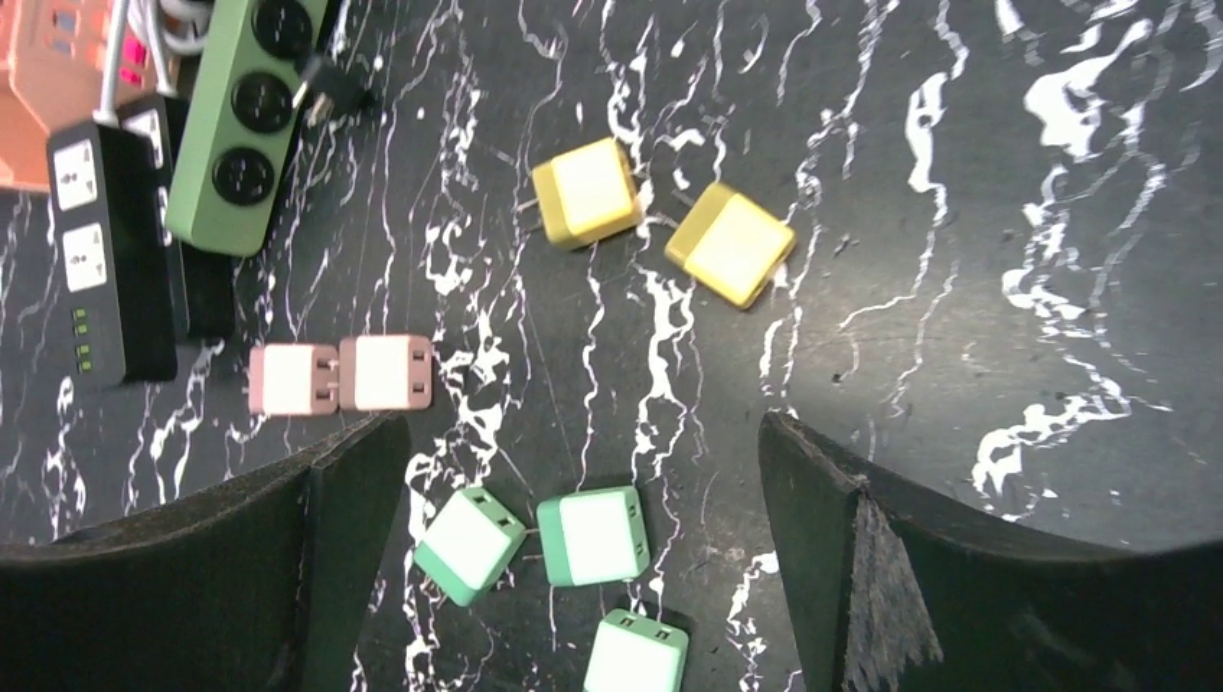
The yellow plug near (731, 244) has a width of 4.6 centimeters.
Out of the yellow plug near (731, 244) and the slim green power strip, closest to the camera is the yellow plug.
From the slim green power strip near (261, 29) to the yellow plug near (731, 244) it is 29.6 centimeters.
